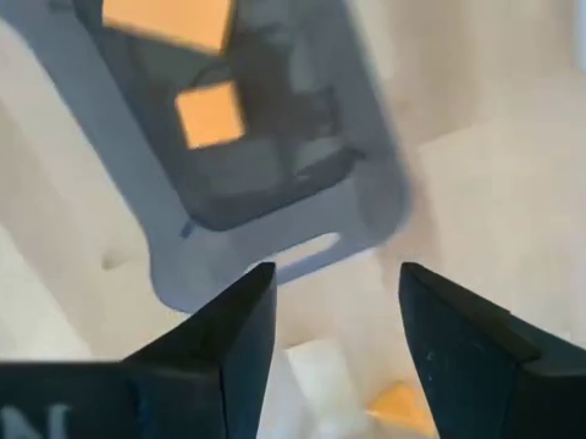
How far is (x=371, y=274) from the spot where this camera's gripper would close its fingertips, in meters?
0.20

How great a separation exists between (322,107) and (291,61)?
34 millimetres

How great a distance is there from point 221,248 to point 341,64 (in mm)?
146

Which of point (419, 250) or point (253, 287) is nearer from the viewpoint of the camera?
point (253, 287)

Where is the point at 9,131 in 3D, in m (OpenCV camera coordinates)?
(-0.176, -0.055, 0.245)

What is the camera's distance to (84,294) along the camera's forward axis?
0.942ft

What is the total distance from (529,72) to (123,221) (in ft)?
0.93

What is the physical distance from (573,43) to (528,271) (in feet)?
0.53

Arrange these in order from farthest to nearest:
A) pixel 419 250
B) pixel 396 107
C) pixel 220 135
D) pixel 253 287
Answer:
pixel 419 250
pixel 396 107
pixel 220 135
pixel 253 287

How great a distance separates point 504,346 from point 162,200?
0.783 feet

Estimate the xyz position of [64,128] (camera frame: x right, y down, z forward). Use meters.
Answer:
(-0.143, -0.057, 0.247)

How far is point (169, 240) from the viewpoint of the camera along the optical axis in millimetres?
277

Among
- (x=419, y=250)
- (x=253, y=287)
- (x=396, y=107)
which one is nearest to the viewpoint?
(x=253, y=287)

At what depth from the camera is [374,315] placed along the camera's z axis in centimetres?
30.9

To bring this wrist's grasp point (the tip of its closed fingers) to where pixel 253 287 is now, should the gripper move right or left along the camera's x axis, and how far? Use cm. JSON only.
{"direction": "left", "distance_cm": 2.0}

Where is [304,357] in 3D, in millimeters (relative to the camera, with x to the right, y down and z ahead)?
(9, 111, 318)

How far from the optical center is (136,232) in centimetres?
27.3

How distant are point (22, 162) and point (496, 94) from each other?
1.011 feet

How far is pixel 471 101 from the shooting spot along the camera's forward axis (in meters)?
0.26

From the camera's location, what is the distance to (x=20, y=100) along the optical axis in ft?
0.79

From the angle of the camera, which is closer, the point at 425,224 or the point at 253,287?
the point at 253,287

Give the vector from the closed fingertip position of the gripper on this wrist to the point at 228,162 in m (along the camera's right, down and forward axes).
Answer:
(-0.053, -0.056, 0.150)

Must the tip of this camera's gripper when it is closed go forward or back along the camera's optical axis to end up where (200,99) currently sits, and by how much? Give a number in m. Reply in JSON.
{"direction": "forward", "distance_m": 0.103}

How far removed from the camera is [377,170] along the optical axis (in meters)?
0.27

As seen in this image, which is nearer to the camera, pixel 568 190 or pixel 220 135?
pixel 220 135

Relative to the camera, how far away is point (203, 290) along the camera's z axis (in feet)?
0.96

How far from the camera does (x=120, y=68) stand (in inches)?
9.29
